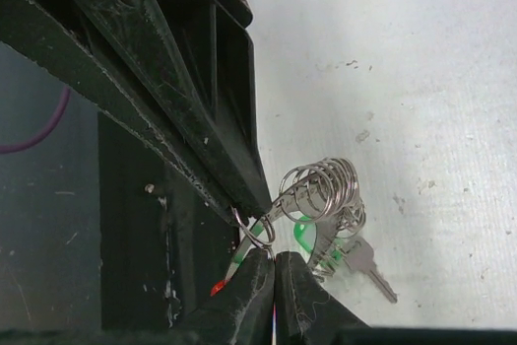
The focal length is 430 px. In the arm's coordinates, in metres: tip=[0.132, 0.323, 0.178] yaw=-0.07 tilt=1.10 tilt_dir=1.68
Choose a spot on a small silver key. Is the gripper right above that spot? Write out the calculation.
Small silver key: at (359, 252)
Spot straight below the gripper: (356, 277)
Error right in the image ≈ 0.003 m
Error up in the image ≈ 0.018 m
Image right, in the arm's axes = (cos(yaw), sin(yaw)) = (cos(-0.07), sin(-0.07)) = (0.998, -0.070)
Image up, in the arm's axes = (-sin(yaw), cos(yaw)) = (0.070, 0.998)
Move = error right × image right + error up × image up = 0.003 × (0.998, -0.070) + 0.018 × (0.070, 0.998) = (0.004, 0.018) m
Target = tip + move = (0.132, 0.323) + (0.004, 0.018) = (0.136, 0.341) m
Length of the move = √(0.004² + 0.018²) = 0.018 m
Lined up (within 0.02 m)? 0.018 < 0.02, so yes
